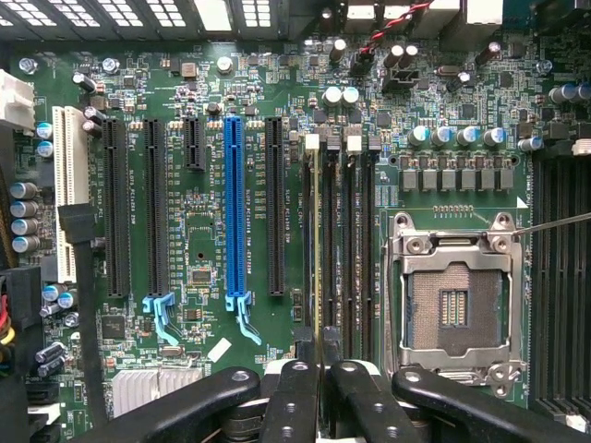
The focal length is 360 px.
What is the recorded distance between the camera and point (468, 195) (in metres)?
0.197

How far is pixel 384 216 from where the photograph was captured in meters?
0.196

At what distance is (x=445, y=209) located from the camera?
7.75 inches

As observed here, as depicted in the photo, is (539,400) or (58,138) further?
(539,400)

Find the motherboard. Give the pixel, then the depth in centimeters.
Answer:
(204,230), 19.4 centimeters

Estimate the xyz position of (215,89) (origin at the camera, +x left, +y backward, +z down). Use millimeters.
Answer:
(42, -191, -72)

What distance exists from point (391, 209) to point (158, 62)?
0.480ft

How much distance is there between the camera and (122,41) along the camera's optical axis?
18.8 centimetres

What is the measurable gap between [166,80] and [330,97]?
0.283 feet

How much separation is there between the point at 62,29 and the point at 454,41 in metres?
0.196

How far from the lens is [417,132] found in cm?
18.9

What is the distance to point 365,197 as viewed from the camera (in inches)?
7.64

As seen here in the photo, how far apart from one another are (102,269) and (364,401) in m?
0.159

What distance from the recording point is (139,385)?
186 millimetres

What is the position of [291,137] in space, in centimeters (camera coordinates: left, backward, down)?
(0.2, -19.3, -4.7)

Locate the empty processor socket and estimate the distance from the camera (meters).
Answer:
[457,295], 0.197 meters

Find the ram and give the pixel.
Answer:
[316,240]

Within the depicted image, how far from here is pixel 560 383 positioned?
0.654 feet
